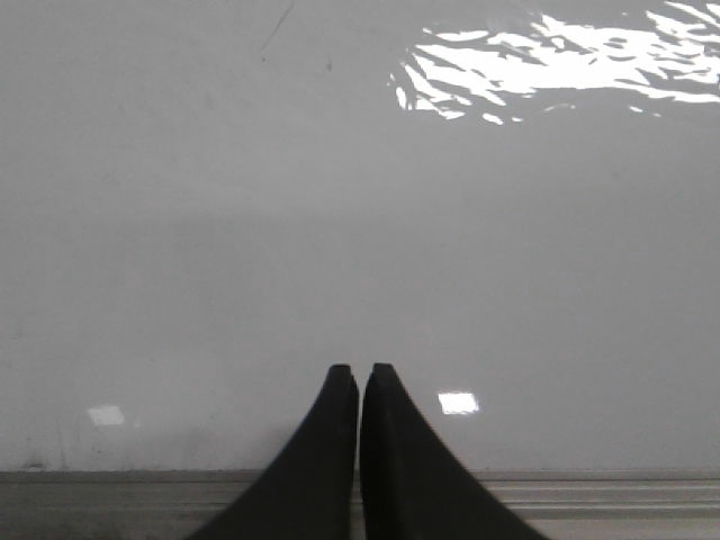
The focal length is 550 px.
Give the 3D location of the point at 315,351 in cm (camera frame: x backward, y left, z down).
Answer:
(-15.3, 1.2, 2.9)

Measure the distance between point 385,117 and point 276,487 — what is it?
114 millimetres

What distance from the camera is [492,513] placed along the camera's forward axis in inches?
2.62

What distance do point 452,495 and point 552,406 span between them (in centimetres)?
8.6

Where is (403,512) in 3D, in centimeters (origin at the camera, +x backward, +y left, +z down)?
(-6.6, -0.5, 3.1)

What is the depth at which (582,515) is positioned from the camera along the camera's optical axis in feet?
0.465

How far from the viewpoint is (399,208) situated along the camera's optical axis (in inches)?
6.14

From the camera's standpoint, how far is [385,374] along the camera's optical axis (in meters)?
0.107

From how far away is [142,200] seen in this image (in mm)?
162

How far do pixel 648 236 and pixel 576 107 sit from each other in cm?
4.0

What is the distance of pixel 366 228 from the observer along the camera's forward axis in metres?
0.156

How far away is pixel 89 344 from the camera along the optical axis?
0.157 m

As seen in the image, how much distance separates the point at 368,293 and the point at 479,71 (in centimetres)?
7.1

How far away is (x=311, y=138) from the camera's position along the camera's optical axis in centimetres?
16.1
